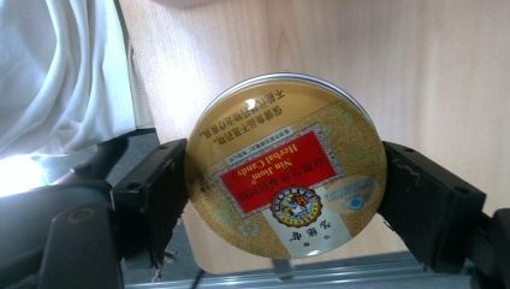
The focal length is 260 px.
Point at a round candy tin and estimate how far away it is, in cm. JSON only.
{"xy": [285, 158], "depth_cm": 8.1}
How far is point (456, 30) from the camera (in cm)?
22.2
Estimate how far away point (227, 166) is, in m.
0.08
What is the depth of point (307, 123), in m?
0.08
